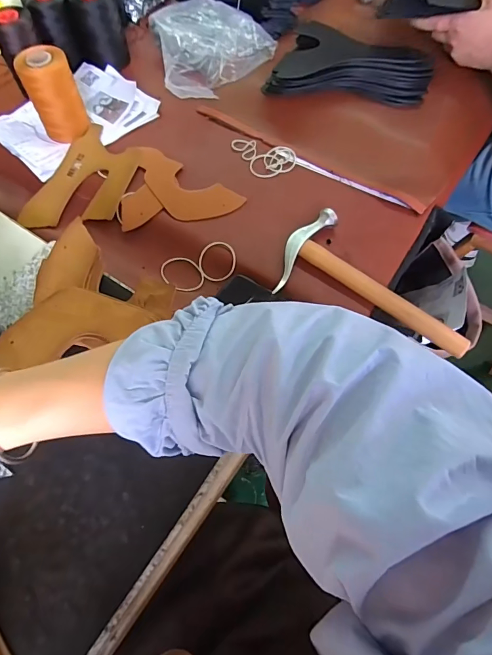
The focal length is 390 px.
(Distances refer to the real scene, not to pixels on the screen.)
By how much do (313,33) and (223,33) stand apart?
141mm

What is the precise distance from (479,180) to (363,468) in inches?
29.67

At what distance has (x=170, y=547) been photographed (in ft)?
1.048

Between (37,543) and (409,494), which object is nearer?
(409,494)

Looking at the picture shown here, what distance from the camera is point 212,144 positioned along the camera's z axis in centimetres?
58.2

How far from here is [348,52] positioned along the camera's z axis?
1.835ft

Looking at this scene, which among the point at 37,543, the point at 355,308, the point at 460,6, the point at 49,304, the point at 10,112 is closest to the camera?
the point at 37,543

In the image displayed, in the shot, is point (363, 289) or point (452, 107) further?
point (452, 107)

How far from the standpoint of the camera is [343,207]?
1.709 ft

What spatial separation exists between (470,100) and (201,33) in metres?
0.413

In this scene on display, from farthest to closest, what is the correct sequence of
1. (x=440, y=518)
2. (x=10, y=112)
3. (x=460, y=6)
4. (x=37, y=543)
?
(x=10, y=112) → (x=460, y=6) → (x=37, y=543) → (x=440, y=518)

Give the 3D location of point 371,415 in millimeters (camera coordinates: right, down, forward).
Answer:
(57, 40, 178)

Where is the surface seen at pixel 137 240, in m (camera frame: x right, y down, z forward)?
(-0.149, -0.119, 0.535)

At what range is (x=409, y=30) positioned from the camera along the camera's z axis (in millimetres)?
595

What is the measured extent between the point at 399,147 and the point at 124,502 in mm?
566

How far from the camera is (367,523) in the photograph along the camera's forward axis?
14.6cm

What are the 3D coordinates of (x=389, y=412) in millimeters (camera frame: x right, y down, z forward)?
(64, 38, 175)

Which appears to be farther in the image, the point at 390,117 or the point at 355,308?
the point at 390,117

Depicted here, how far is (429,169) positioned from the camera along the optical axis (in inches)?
21.13

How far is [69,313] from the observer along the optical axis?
14.06 inches

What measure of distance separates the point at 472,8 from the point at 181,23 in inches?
16.03

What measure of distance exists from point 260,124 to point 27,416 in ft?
1.735

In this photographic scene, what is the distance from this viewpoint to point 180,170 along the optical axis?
0.562 meters
